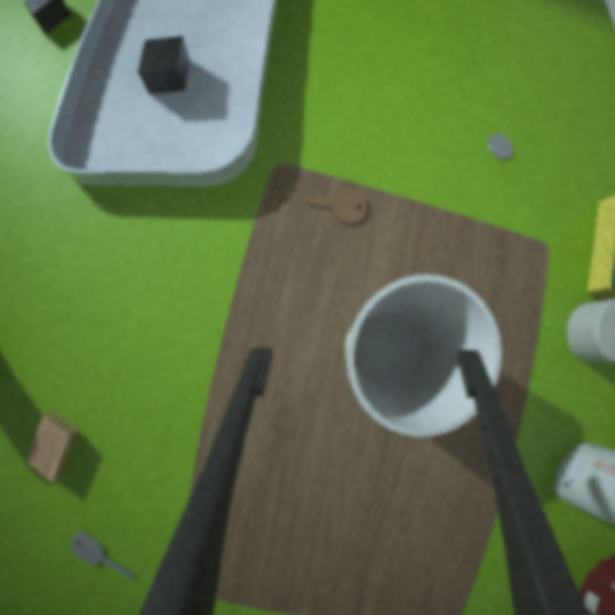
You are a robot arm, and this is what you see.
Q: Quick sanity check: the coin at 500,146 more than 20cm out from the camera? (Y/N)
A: Y
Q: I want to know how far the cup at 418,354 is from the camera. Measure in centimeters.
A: The depth is 27.1cm.
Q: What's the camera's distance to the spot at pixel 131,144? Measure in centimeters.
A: It's about 27.2cm away.
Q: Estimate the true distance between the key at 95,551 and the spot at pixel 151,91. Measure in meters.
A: Approximately 0.355m.
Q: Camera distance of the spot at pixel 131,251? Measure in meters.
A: I'd estimate 0.271m.
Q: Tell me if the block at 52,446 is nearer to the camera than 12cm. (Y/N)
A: N
